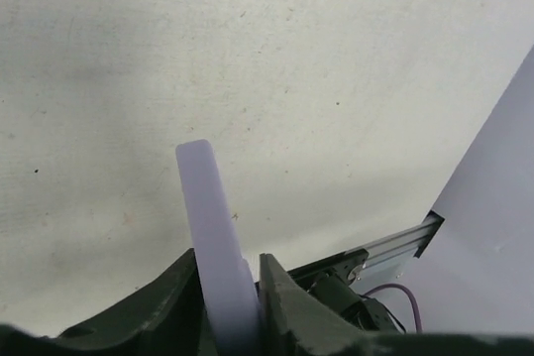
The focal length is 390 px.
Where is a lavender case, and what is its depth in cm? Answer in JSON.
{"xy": [208, 218], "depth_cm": 11.4}
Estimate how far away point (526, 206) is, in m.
0.569
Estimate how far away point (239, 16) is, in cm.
23.0
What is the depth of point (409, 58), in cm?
35.1
